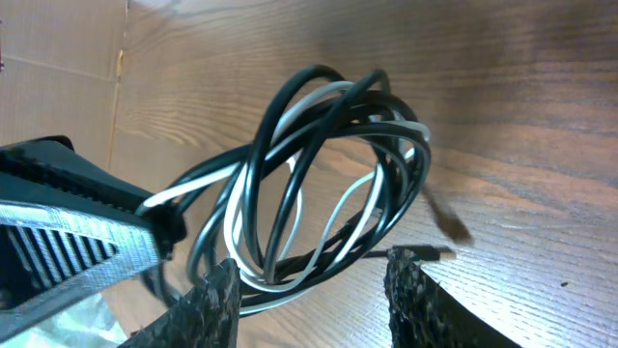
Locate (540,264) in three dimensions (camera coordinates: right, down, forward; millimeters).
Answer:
(141, 55, 186)

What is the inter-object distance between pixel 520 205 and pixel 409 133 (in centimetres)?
11.6

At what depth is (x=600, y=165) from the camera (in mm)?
171

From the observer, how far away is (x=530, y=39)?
0.644 feet

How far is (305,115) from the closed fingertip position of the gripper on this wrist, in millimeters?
58

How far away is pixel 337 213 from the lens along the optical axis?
29.1 cm

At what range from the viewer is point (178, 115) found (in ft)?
1.838

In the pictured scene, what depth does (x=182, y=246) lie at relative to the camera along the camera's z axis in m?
0.519

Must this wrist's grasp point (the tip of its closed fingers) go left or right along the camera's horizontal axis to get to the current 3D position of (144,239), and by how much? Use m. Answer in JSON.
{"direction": "left", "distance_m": 0.055}

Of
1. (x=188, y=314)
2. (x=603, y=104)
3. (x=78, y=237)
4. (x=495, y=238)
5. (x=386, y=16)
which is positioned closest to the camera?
(x=188, y=314)

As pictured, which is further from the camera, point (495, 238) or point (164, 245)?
point (495, 238)

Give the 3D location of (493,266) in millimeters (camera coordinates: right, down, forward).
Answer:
(123, 61, 203)

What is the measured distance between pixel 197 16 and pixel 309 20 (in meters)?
0.288

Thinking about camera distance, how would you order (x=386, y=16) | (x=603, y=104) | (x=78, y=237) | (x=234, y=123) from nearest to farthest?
(x=78, y=237) → (x=603, y=104) → (x=386, y=16) → (x=234, y=123)

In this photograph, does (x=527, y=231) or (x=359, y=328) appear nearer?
(x=527, y=231)

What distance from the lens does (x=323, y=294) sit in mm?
303

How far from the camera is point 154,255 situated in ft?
0.356

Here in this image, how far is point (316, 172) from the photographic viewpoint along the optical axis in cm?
31.7

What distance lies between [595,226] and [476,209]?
6.0 centimetres

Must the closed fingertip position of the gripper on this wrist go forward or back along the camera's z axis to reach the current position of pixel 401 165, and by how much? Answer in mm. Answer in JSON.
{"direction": "forward", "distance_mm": 51}

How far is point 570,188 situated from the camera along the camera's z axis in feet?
0.586

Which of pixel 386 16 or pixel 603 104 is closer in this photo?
pixel 603 104

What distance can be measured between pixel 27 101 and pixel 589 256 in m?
1.006

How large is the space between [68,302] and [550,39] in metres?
0.281

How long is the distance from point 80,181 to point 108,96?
0.863 metres

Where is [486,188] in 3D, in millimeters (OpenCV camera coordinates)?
(121, 10, 209)

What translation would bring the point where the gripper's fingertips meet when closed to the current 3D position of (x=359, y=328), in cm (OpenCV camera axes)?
(4.7, 10.1, 17.7)
